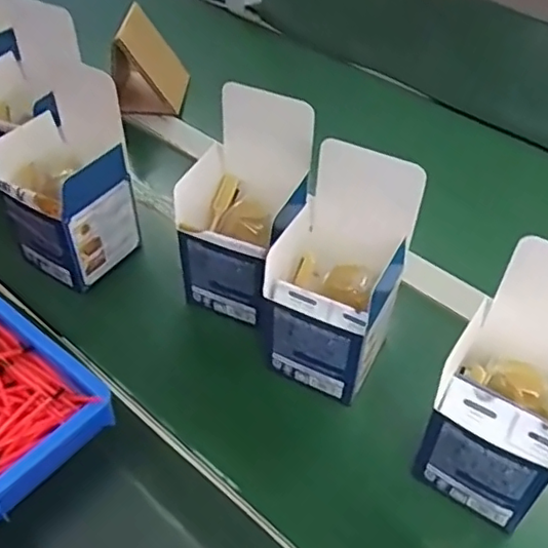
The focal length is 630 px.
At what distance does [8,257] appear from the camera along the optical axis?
60.5 cm

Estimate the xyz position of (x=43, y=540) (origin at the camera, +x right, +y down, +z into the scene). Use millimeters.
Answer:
(-158, 182, 436)

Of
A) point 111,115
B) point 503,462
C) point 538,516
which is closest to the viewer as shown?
point 503,462

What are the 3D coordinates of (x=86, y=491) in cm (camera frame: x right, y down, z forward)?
(-13.3, 15.4, 45.1)

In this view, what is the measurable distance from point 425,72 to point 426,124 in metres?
0.082

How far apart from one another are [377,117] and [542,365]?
658 millimetres

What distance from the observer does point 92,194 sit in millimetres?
537

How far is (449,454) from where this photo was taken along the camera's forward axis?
0.418m

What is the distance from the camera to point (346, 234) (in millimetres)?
480

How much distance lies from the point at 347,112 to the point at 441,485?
69.4cm

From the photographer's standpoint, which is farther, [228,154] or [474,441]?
[228,154]

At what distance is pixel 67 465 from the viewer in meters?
0.452

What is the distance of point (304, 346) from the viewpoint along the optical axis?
48.3cm

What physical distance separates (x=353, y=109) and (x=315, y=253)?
22.54 inches

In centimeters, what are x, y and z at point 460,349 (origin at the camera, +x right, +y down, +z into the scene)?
(12.1, 4.9, 40.5)

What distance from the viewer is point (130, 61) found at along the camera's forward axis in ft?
2.463

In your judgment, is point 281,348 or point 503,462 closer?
point 503,462

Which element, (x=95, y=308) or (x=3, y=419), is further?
(x=95, y=308)

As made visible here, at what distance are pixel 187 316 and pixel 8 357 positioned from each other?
165 mm

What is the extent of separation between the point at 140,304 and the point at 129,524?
8.19 inches

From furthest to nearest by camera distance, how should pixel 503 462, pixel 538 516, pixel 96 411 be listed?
pixel 538 516 > pixel 96 411 > pixel 503 462

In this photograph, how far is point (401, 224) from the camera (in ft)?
1.480

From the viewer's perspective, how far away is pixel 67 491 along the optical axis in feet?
1.463
